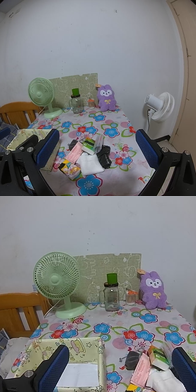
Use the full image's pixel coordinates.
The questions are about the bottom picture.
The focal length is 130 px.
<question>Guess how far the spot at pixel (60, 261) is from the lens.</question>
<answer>527 mm</answer>
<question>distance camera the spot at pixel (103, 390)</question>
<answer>185 mm</answer>
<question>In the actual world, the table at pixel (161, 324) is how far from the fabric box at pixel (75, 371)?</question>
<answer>391 mm</answer>
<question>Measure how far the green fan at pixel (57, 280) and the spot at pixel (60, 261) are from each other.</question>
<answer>80 mm</answer>
